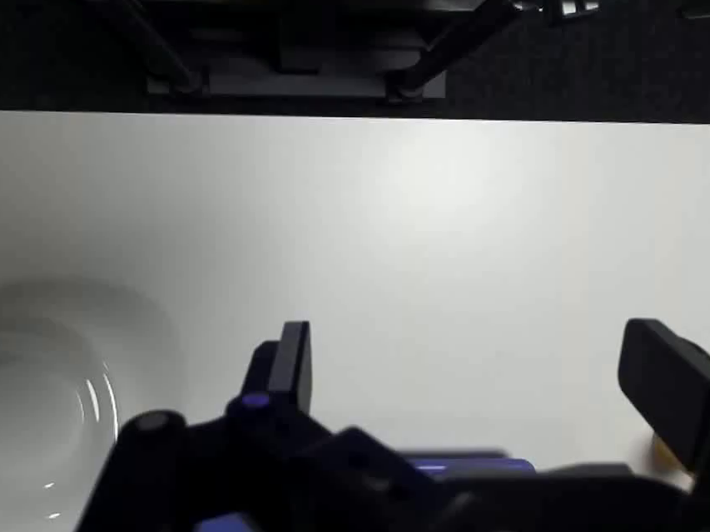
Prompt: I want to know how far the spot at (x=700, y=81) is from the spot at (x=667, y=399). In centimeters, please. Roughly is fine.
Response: About 160 centimeters

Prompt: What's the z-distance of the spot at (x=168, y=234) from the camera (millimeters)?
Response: About 535 millimeters

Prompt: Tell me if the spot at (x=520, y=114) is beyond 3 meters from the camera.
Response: No

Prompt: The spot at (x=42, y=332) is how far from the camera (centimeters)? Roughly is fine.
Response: About 53 centimeters

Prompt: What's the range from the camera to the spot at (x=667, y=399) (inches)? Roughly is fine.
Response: About 5 inches

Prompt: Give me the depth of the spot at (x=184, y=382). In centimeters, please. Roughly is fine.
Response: About 55 centimeters

